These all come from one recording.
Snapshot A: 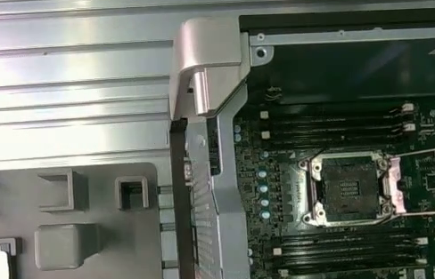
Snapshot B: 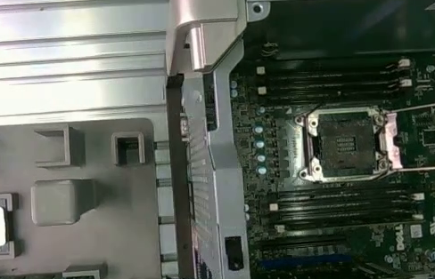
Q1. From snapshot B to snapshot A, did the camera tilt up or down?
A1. up

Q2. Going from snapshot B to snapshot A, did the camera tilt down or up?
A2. up

